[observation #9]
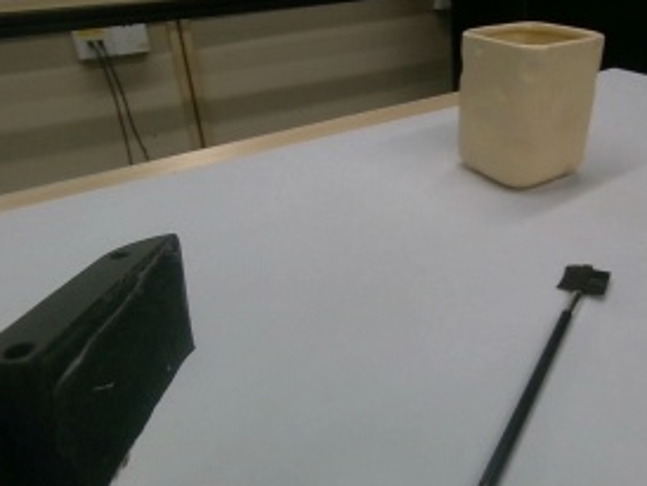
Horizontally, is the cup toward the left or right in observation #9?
right
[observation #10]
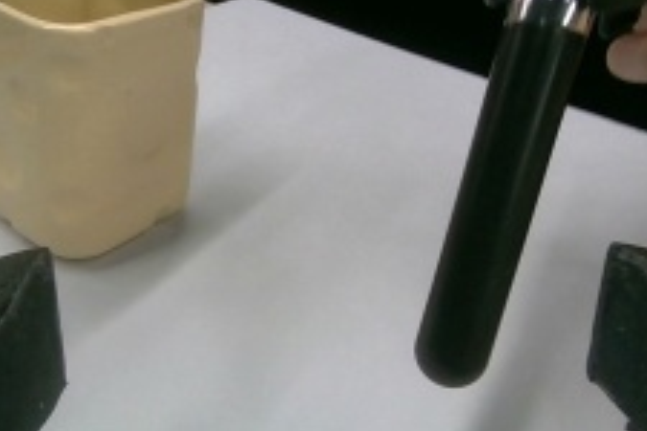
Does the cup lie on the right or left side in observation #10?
left
